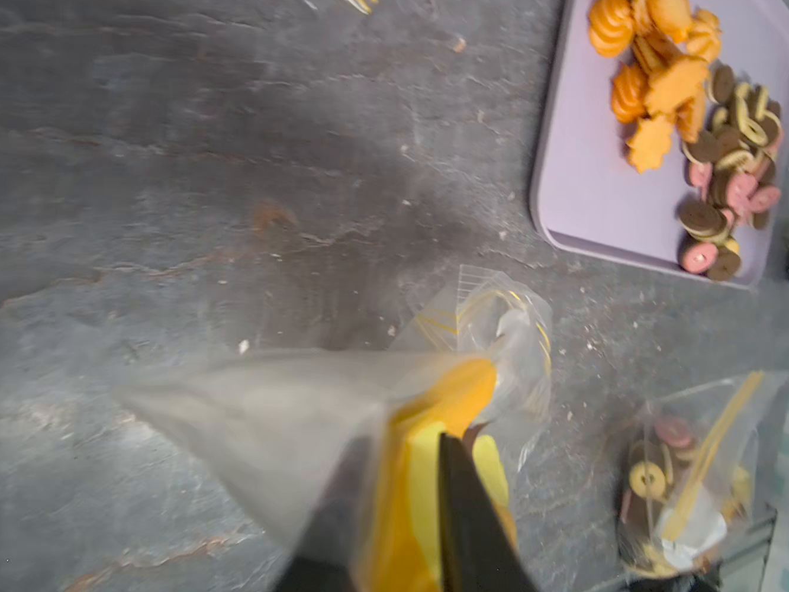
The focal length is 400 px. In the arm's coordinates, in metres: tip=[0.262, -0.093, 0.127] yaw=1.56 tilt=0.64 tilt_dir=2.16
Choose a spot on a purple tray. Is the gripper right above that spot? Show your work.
Purple tray: at (603, 209)
Where the gripper would land: (276, 322)
Offset right in the image: about 0.248 m
Offset up in the image: about 0.045 m
Image right, in the arm's axes = (cos(yaw), sin(yaw)) = (cos(1.56), sin(1.56)) = (0.011, 1.000)
Image up, in the arm's axes = (-sin(yaw), cos(yaw)) = (-1.000, 0.011)
Move = offset right * image right + offset up * image up = 0.248 * (0.011, 1.000) + 0.045 * (-1.000, 0.011) = (-0.042, 0.248) m
New position = tip + move = (0.262, -0.093) + (-0.042, 0.248) = (0.220, 0.155) m
Length of the move = sqrt((-0.042)^2 + 0.248^2) = 0.252 m
Lined up (within 0.02 m)? 0.252 >= 0.02, so no
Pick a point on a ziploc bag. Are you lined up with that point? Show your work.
Ziploc bag: at (694, 453)
Where the gripper would land: (276, 322)
Offset right in the image: about 0.298 m
Offset up in the image: about -0.133 m
Image right, in the arm's axes = (cos(yaw), sin(yaw)) = (cos(1.56), sin(1.56)) = (0.011, 1.000)
Image up, in the arm's axes = (-sin(yaw), cos(yaw)) = (-1.000, 0.011)
Move = offset right * image right + offset up * image up = 0.298 * (0.011, 1.000) + (-0.133) * (-1.000, 0.011) = (0.136, 0.297) m
New position = tip + move = (0.262, -0.093) + (0.136, 0.297) = (0.398, 0.204) m
Length of the move = sqrt(0.136^2 + 0.297^2) = 0.327 m
Lined up (within 0.02 m)? 0.327 >= 0.02, so no
